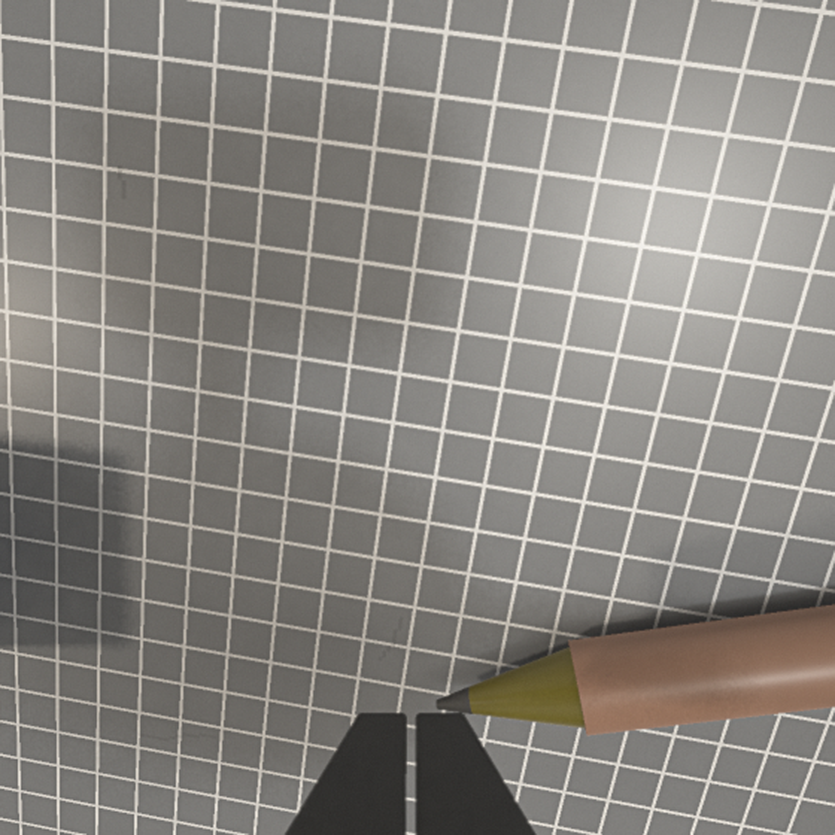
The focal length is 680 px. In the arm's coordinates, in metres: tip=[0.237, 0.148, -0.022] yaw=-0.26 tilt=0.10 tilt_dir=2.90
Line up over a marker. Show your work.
Marker: at (670, 676)
Where the gripper would land: (432, 597)
Error right in the image ≈ 0.040 m
Error up in the image ≈ -0.004 m
Image right, in the arm's axes = (cos(yaw), sin(yaw)) = (cos(-0.26), sin(-0.26)) = (0.966, -0.257)
Image up, in the arm's axes = (-sin(yaw), cos(yaw)) = (0.257, 0.966)
Move = error right × image right + error up × image up = 0.040 × (0.966, -0.257) + (-0.004) × (0.257, 0.966) = (0.038, -0.014) m
New position = tip + move = (0.237, 0.148) + (0.038, -0.014) = (0.275, 0.134) m
Distance to move = √(0.038² + (-0.014)²) = 0.040 m
Lined up to begin with (within 0.02 m)? 0.040 ≥ 0.02, so no
